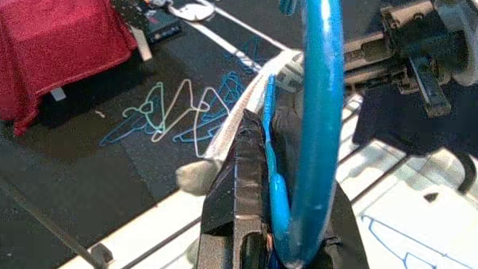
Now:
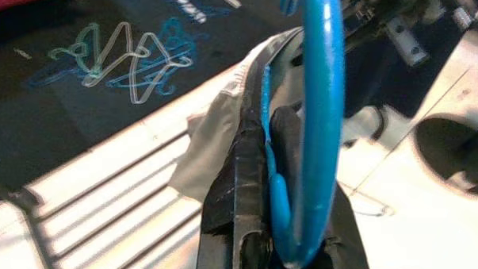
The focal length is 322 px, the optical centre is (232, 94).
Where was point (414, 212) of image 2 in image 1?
out of view
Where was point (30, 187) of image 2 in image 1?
[102, 243]
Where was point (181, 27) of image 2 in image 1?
[239, 80]
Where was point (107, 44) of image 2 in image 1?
[172, 100]
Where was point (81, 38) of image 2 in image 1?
[150, 97]
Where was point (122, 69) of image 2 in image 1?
[186, 124]
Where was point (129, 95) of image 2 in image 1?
[193, 149]
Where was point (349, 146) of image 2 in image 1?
[431, 200]
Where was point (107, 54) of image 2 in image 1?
[171, 110]
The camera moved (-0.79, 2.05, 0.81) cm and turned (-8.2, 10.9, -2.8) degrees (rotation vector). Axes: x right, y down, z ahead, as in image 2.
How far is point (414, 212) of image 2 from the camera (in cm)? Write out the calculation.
In image 1: out of view, so can't triangulate
Depth by eye: about 101.5 cm
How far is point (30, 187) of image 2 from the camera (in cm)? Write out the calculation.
In image 1: (102, 243)
Lens distortion: small
Corrected for the turn = (102, 243) rotated by (8.2, -10.9, 2.8) degrees = (27, 194)
Parallax in y = 194 - 187 = 7 px, too small to triangulate
Depth by eye: about 90.8 cm
